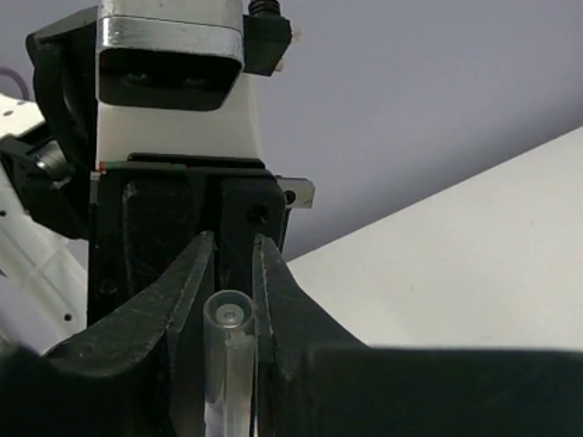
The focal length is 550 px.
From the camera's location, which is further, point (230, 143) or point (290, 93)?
point (290, 93)

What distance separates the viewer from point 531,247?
63.2cm

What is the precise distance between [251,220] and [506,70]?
0.762m

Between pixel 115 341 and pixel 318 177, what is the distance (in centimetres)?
75.5

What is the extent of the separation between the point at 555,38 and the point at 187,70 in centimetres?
82.5

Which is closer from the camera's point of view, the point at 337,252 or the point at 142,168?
the point at 142,168

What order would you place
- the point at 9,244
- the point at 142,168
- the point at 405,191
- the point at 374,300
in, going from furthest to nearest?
the point at 405,191
the point at 374,300
the point at 9,244
the point at 142,168

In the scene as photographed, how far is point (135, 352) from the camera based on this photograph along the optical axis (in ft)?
0.242

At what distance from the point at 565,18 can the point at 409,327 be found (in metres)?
0.544

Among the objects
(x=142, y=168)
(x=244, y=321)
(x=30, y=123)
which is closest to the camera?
(x=244, y=321)

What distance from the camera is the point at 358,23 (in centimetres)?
75.0

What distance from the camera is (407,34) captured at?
0.773 meters

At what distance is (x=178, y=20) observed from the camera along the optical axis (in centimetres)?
14.7

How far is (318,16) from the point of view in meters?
0.734

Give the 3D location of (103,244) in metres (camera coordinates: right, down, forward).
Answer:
(-0.063, 0.009, 0.180)

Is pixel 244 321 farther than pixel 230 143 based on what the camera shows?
No

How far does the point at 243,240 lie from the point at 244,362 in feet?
0.233

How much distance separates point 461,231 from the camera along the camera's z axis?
70.4cm

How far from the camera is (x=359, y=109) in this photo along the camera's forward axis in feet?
2.626

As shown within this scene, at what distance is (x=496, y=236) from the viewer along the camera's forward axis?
0.669 m

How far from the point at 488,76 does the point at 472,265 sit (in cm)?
33.3

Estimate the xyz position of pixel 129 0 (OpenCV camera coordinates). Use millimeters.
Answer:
(-44, -59, 143)

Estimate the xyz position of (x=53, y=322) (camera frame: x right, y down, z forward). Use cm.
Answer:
(-21.6, 9.5, 49.2)
